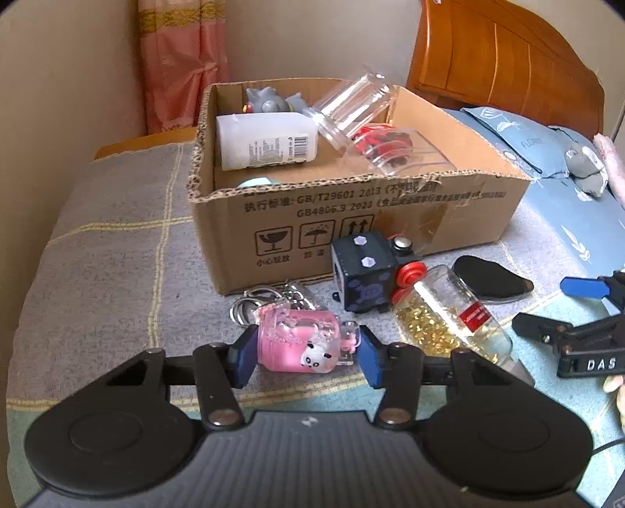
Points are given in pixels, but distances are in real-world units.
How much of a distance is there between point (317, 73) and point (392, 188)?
103.1 centimetres

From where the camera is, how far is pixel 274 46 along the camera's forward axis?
2.686 ft

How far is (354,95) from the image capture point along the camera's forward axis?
25.8cm

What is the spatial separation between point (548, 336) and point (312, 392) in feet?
0.536

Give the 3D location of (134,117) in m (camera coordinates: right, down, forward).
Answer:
(-0.448, -0.371, 0.581)

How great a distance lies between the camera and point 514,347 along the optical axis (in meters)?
0.170

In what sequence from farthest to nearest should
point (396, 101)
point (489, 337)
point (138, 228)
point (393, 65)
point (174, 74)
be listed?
1. point (393, 65)
2. point (174, 74)
3. point (396, 101)
4. point (138, 228)
5. point (489, 337)

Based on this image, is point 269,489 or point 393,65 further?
point 393,65

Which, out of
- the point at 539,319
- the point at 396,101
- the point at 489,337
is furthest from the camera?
the point at 396,101

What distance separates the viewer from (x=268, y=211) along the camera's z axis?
0.139 m

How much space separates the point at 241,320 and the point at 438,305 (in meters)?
0.113

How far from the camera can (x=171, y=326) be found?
162 mm

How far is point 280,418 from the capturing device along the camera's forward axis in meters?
0.059

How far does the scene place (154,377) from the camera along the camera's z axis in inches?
2.88

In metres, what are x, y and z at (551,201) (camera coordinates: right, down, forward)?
(0.658, -0.165, 0.574)

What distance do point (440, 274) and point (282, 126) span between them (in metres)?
0.172

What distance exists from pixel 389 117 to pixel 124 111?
57.8 cm

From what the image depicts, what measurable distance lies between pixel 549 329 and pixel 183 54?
82.2 cm

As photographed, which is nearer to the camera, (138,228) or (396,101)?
(138,228)

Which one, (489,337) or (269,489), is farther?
(489,337)

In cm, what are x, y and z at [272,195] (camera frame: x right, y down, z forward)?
(-1.7, -3.1, 13.2)

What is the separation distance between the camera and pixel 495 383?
72 millimetres

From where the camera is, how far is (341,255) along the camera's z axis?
0.153 m
